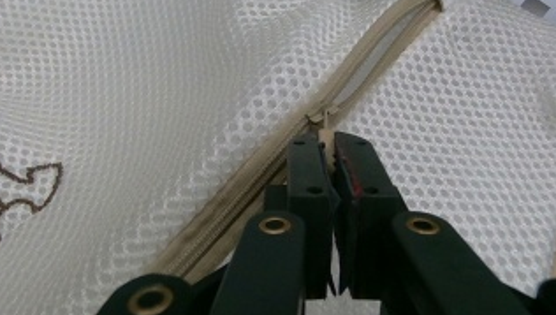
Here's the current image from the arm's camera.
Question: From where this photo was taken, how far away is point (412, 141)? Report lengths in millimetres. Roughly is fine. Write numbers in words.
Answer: one hundred twenty-five millimetres

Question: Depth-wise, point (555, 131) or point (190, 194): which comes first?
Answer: point (190, 194)

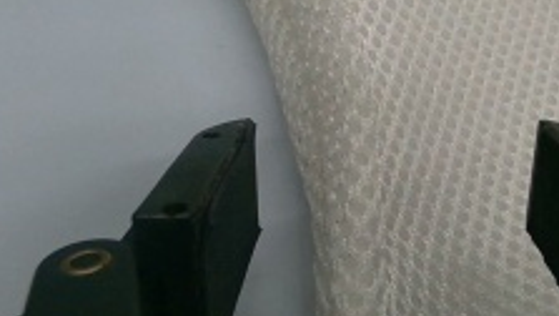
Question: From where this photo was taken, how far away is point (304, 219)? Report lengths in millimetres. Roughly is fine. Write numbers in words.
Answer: one hundred twenty-three millimetres

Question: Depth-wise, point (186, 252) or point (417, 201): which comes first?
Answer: point (186, 252)

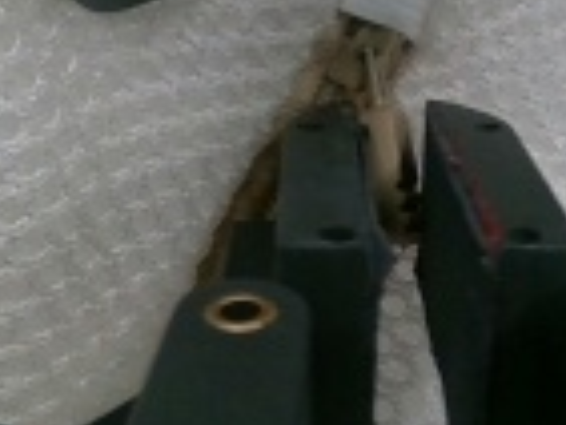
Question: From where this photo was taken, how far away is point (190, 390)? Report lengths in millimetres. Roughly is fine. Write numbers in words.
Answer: sixty-three millimetres

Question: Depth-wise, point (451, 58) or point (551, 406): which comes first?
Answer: point (551, 406)

